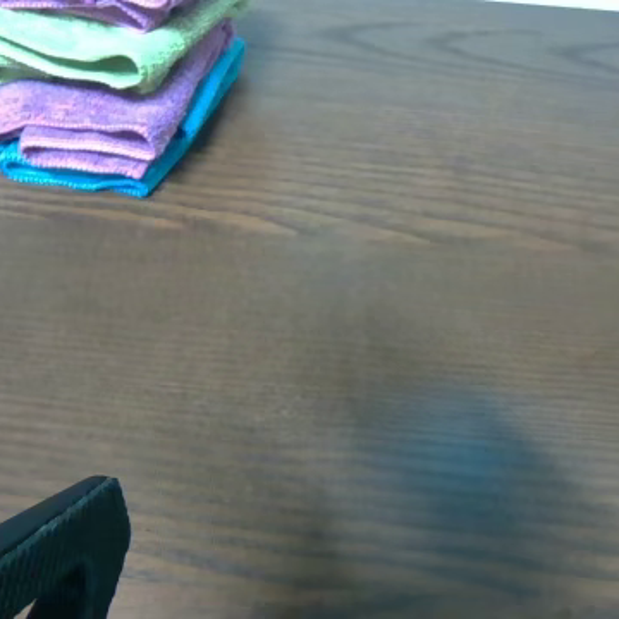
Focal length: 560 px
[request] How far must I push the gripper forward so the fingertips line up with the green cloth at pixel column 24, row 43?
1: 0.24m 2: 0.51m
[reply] 1
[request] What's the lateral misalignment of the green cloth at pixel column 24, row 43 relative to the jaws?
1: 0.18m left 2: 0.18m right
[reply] 1
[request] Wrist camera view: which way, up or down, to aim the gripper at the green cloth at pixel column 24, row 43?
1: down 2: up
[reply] 2
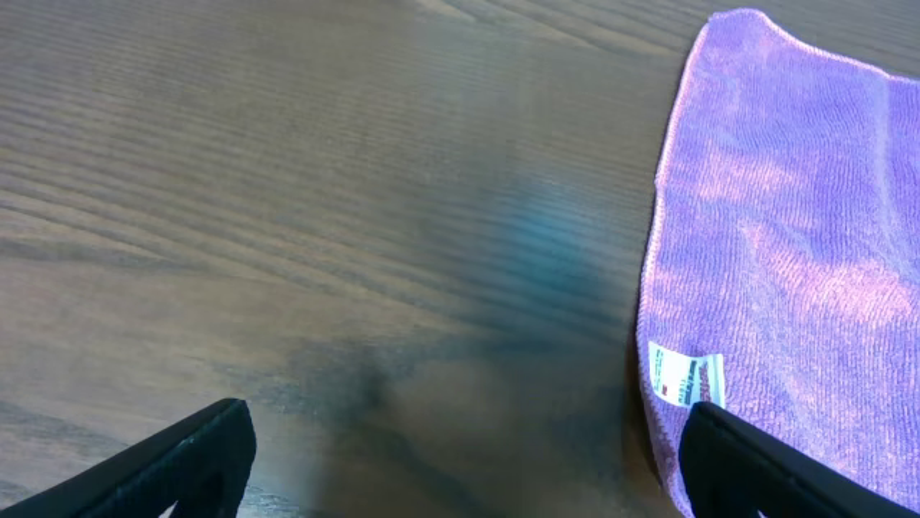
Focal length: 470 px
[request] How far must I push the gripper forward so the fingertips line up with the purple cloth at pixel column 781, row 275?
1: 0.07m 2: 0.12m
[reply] 2
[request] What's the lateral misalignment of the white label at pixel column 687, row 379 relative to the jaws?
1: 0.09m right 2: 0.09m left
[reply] 1
